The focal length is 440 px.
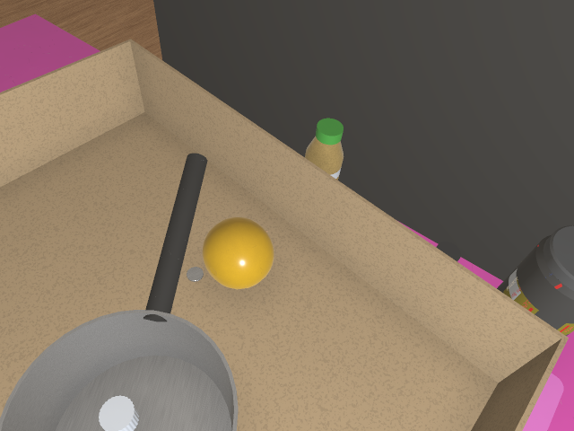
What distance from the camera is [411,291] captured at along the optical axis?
0.474m

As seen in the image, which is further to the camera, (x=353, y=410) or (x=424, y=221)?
(x=424, y=221)

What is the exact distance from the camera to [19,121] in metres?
0.533

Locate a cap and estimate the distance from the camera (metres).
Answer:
[118,415], 0.386 metres

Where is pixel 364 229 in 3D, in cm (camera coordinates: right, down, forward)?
(8.2, 1.5, 46.9)

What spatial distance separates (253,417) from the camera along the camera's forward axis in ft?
1.376

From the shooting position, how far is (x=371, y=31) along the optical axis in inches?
30.14

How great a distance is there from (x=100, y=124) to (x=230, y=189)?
0.698ft

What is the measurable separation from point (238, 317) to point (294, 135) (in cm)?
64.5

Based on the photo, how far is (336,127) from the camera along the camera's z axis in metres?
0.492

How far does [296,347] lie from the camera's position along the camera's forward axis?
466mm

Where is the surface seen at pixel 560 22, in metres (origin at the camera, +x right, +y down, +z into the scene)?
(0.368, -0.259, 0.594)

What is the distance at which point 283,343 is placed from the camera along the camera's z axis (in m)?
0.468

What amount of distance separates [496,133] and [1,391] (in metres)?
0.767

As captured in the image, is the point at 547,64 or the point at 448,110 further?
the point at 448,110

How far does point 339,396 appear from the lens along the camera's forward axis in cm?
43.9

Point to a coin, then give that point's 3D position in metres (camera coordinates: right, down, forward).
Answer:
(195, 274), at (-0.106, 0.068, 0.508)

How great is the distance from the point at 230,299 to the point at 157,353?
0.315ft

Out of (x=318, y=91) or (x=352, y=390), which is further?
(x=318, y=91)
